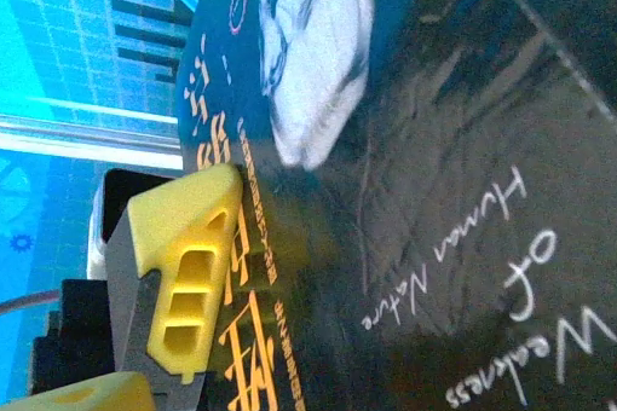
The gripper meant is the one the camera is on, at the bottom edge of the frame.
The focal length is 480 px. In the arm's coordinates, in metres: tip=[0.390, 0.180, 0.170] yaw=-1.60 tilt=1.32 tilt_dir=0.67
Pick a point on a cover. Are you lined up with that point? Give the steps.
Cover: pixel (482, 229)
Spot straight below the gripper: (368, 396)
Gap right in the image ~ 0.045 m
Gap up in the image ~ 0.018 m
Image right, in the arm's axes = (cos(yaw), sin(yaw)) = (cos(-1.60), sin(-1.60)) = (-0.029, -1.000)
Image up, in the arm's axes = (-sin(yaw), cos(yaw)) = (1.000, -0.029)
Move = gap right * image right + gap up * image up = 0.045 * (-0.029, -1.000) + 0.018 * (1.000, -0.029) = (0.017, -0.046) m
Goal = tip + move = (0.390, 0.180) + (0.017, -0.046) = (0.407, 0.134) m
Distance to move = sqrt(0.017**2 + (-0.046)**2) = 0.049 m
Lined up (within 0.02 m)? 0.049 >= 0.02, so no
